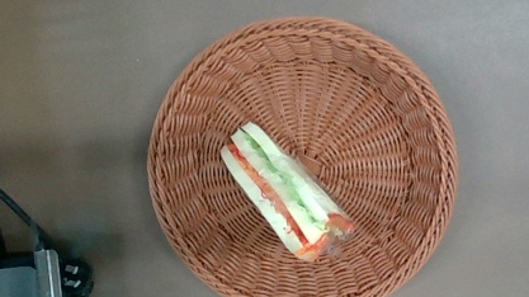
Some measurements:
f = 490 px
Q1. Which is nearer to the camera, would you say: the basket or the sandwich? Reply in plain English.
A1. Going with the sandwich.

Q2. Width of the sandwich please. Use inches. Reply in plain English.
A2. I'd say 2.1 inches.

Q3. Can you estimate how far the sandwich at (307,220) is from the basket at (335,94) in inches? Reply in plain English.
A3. ~5.6 inches

